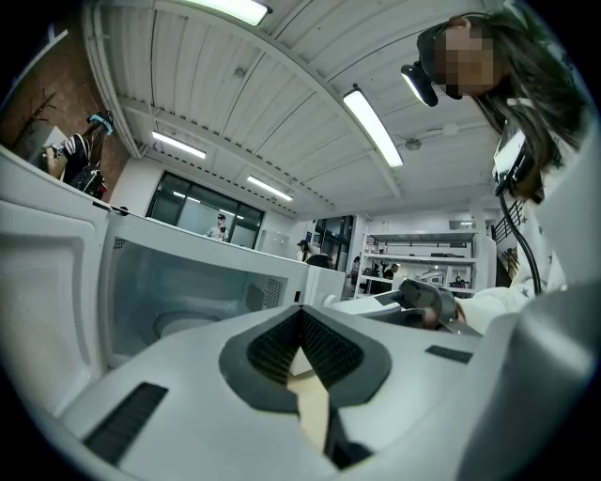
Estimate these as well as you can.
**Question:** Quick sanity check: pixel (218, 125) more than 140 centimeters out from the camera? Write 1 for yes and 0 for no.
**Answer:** 1

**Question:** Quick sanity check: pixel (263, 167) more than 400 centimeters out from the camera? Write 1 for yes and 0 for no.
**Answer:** 0

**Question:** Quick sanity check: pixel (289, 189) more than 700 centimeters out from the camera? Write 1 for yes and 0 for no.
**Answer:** 0

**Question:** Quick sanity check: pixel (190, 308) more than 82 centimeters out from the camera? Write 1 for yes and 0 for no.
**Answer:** 0

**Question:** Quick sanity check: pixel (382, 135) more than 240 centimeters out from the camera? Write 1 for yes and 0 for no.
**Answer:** 0

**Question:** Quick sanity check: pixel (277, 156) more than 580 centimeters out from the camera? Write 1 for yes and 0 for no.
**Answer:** 0

